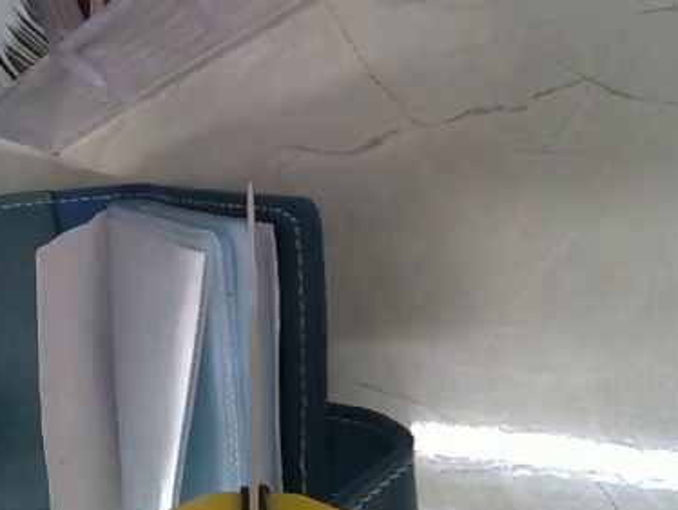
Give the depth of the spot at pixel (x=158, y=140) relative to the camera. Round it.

Its depth is about 18 cm.

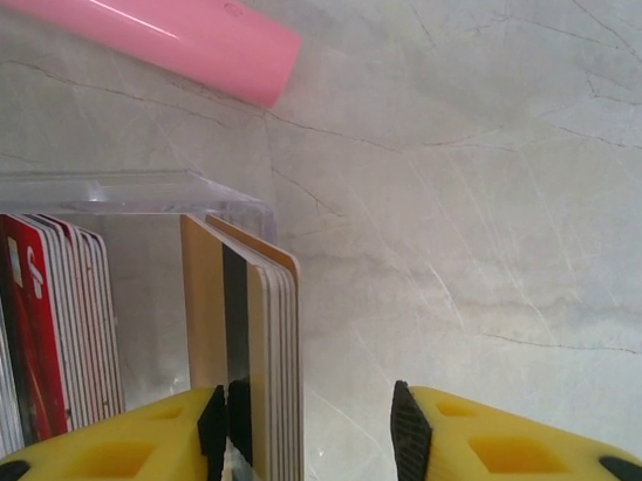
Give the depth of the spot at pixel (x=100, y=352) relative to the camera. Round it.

Its depth is about 9 cm.

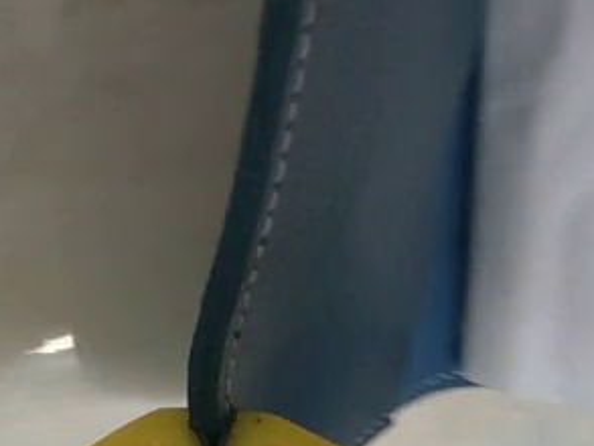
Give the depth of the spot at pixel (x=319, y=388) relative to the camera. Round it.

Its depth is about 12 cm.

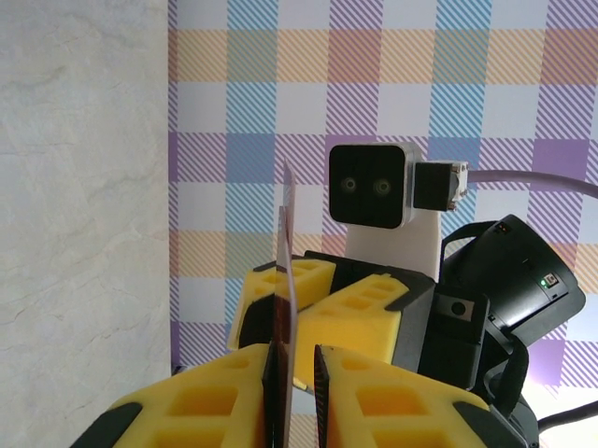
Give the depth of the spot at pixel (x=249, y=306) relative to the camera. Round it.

Its depth is about 12 cm.

